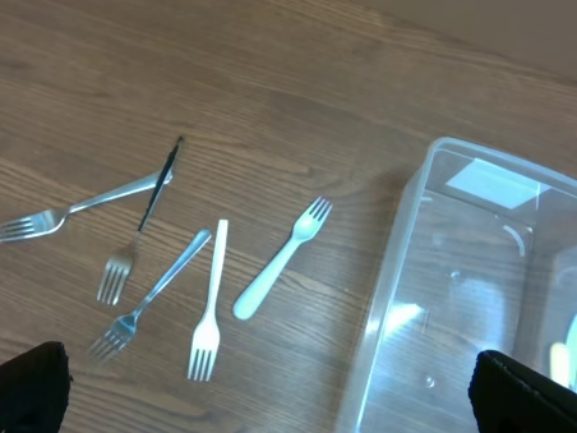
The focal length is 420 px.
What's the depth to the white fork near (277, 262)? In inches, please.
17.8

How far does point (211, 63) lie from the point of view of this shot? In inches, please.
20.4

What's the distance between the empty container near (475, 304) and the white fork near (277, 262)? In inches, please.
8.8

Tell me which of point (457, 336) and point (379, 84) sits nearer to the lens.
point (457, 336)

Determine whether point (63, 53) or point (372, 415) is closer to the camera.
point (372, 415)

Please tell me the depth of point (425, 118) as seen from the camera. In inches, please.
20.7

